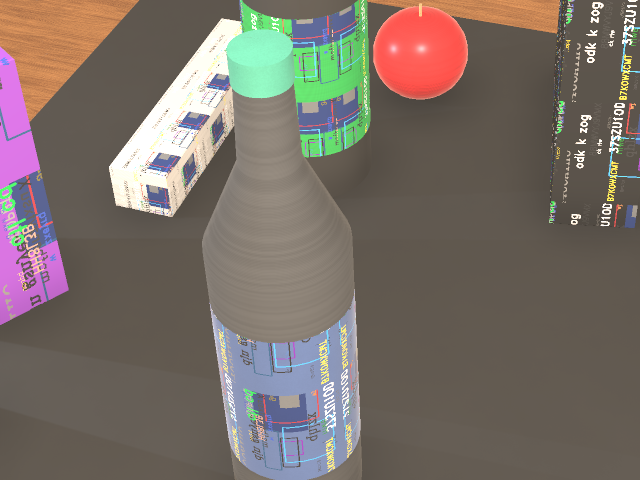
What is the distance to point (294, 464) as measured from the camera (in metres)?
0.744

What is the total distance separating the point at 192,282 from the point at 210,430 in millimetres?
135

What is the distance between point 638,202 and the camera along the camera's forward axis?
977 millimetres

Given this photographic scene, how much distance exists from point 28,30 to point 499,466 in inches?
85.49

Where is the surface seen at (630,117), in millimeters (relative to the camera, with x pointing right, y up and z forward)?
(205, 81, 894)

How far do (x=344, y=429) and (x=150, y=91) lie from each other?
45.5 cm

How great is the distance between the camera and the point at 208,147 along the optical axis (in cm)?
102.8

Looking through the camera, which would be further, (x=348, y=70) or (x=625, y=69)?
(x=348, y=70)

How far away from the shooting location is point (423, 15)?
3.442 ft

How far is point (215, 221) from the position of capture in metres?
0.668

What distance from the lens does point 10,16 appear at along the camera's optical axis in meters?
2.824

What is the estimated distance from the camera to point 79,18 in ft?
9.204

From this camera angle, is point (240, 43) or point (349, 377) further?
point (349, 377)

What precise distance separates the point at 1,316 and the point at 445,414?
305mm

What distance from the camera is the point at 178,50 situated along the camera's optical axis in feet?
3.784

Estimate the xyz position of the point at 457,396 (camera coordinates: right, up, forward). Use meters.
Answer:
(0.086, -0.098, 0.847)

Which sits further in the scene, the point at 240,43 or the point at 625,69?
the point at 625,69
